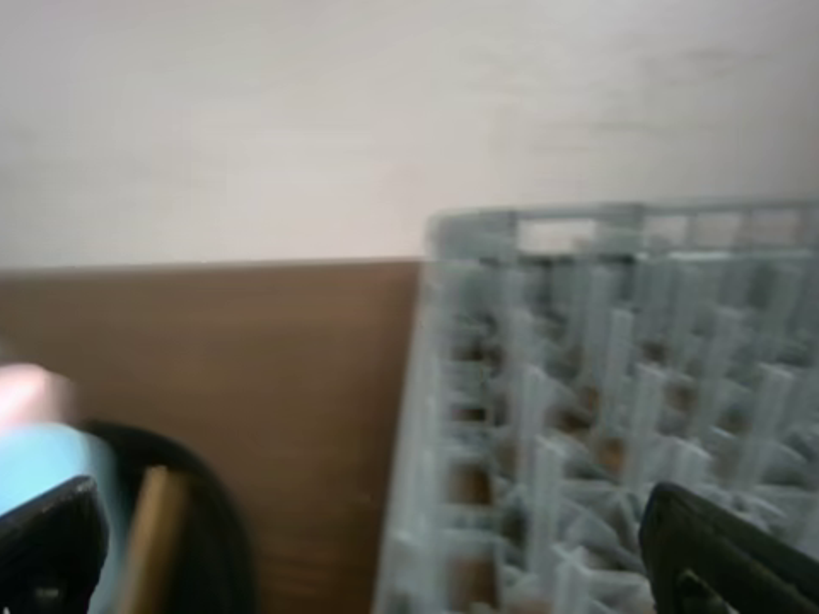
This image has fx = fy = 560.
Query: To grab the pink cup at pixel (7, 398), should the operator jog the gripper to the left or right, as seen in the camera image?
Result: left
Query: From the viewpoint of someone looking back toward the camera, is the blue cup at pixel (0, 474) on their left or right?
Result: right
Query: If the gripper and the blue cup at pixel (0, 474) were listed in the camera's left-to-right order, would the blue cup at pixel (0, 474) come last?
Result: no
